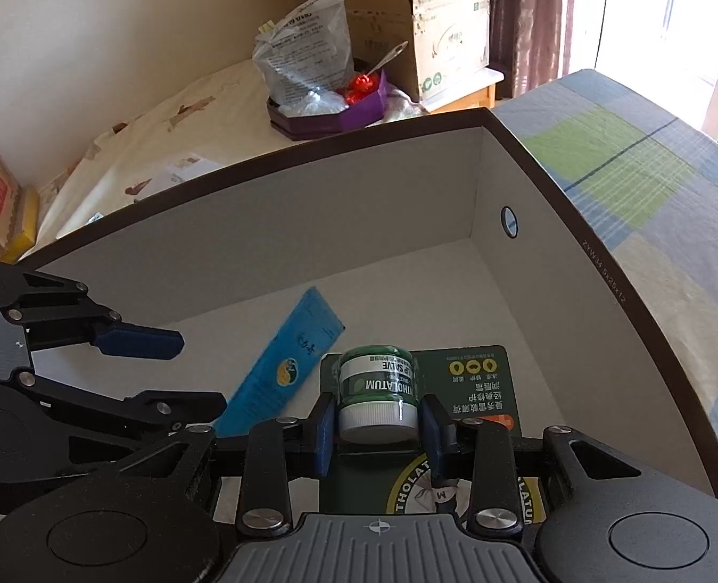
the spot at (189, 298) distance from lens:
27cm
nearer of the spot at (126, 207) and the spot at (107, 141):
the spot at (126, 207)
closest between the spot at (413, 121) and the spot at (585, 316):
the spot at (585, 316)
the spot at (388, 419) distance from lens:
12cm
